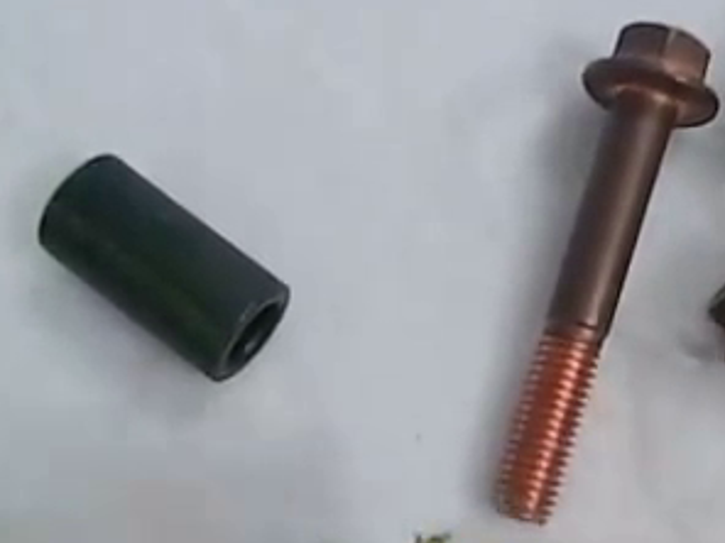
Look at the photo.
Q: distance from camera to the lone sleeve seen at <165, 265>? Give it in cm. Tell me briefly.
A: Close to 16.5 centimeters.
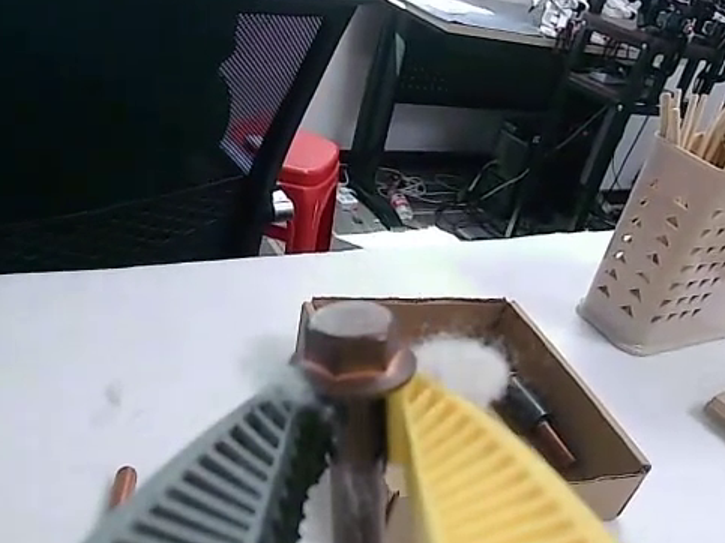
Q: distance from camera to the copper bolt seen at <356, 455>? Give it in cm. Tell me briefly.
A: Close to 12.1 centimeters.
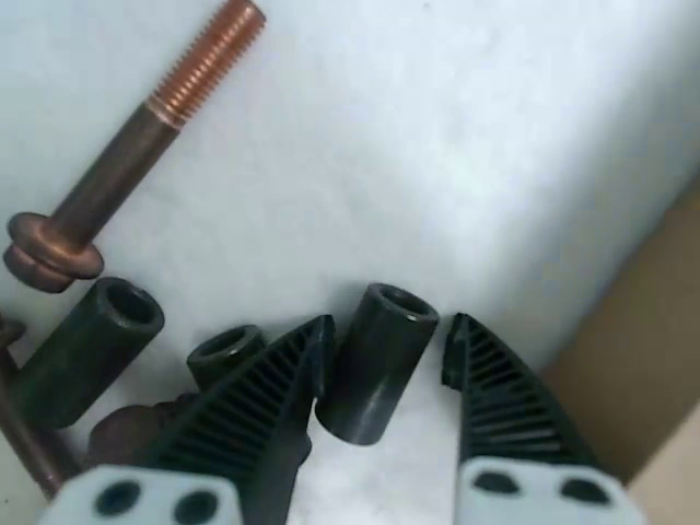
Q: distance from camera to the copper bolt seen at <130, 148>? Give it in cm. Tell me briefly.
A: Close to 10.1 centimeters.
